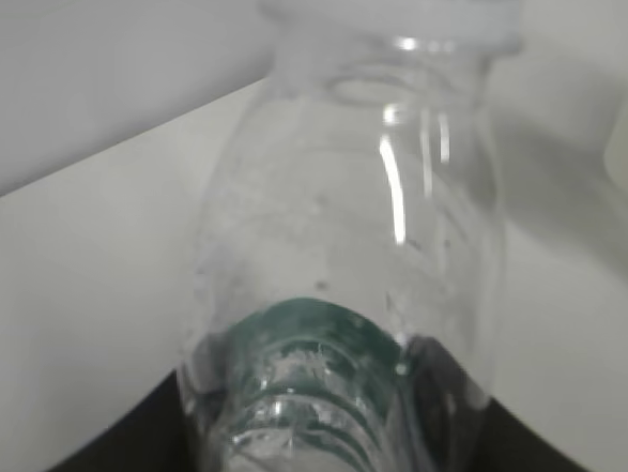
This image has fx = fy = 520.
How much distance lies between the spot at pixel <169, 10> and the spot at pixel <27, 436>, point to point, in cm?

22.3 cm

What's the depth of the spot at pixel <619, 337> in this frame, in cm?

24.5 cm

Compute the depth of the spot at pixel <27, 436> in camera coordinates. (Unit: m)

0.223 m

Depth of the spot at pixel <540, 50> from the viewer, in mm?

370 mm

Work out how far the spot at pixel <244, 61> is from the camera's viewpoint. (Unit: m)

0.352 m

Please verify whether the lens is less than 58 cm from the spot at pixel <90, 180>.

yes

